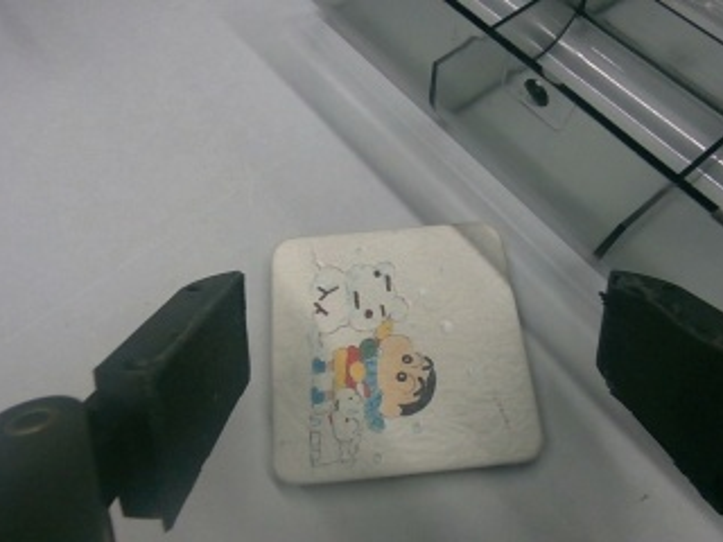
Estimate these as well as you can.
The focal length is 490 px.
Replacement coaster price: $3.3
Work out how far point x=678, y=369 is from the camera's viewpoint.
6.8 cm

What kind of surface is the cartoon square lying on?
It is lying on a smooth, pale white or grey surface.

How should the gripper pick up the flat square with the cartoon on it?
Gently, by its opposite edges

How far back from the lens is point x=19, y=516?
4.5 cm

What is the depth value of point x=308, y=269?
12.3 cm

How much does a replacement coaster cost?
A replacement coaster costs $3.3.

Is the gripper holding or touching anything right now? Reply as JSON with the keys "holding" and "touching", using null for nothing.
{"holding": null, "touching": null}

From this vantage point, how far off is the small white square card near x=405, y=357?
11.2 cm

